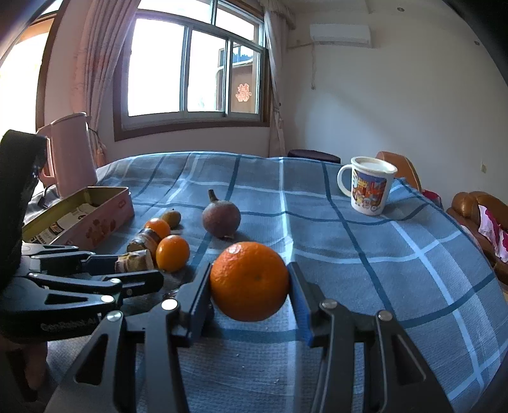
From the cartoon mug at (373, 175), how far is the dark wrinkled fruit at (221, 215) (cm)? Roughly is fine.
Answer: ~26 centimetres
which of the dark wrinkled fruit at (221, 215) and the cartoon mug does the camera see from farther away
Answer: the cartoon mug
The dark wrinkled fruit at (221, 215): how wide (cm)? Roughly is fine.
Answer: ~5 centimetres
